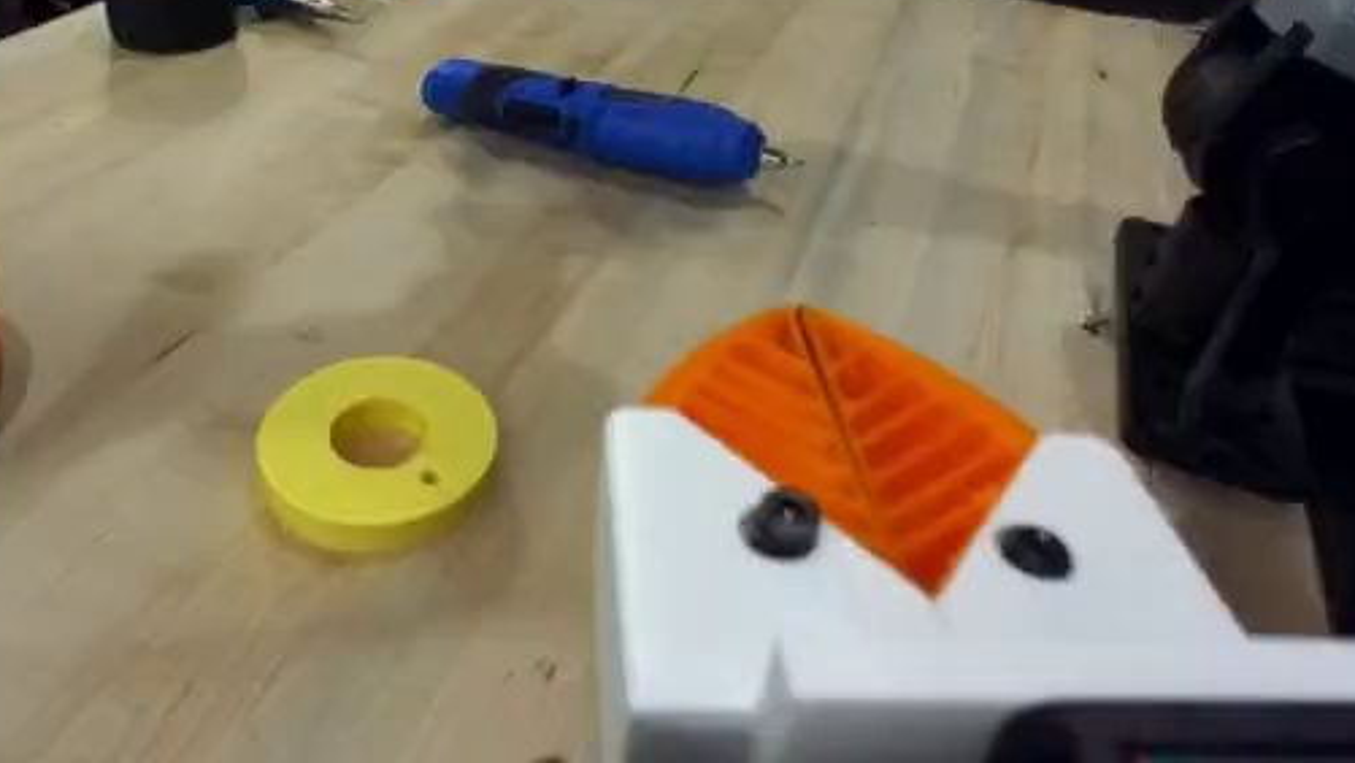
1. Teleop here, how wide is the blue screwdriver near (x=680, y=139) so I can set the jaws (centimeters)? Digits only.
4.1
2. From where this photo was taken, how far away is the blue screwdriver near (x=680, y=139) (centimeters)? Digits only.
54.4
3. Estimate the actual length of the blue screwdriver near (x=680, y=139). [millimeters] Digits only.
234
